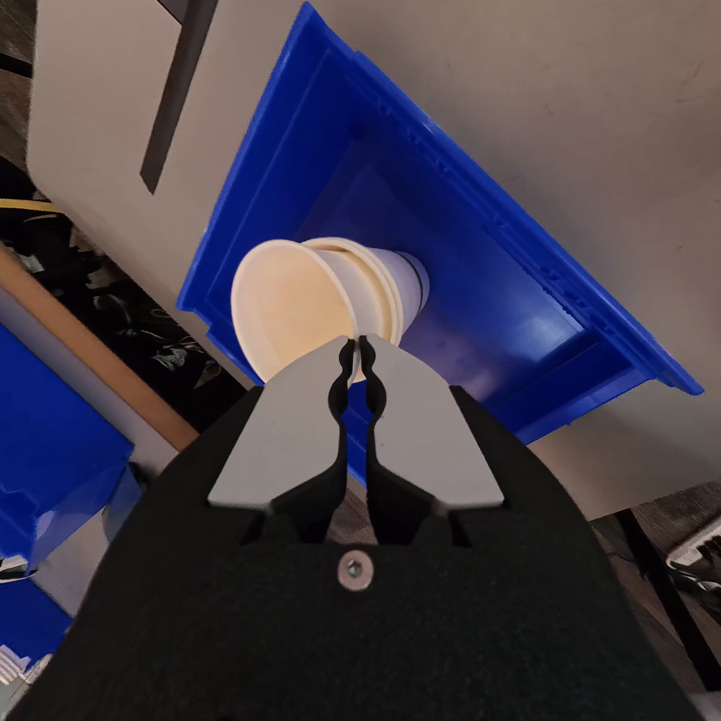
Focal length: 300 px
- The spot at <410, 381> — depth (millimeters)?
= 97
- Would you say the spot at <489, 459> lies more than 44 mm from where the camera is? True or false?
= True.
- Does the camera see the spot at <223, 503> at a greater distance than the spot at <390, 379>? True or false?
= False.
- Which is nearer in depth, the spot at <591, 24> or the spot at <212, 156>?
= spot at <591, 24>
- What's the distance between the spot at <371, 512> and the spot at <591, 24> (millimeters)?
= 345
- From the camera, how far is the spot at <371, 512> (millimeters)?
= 219
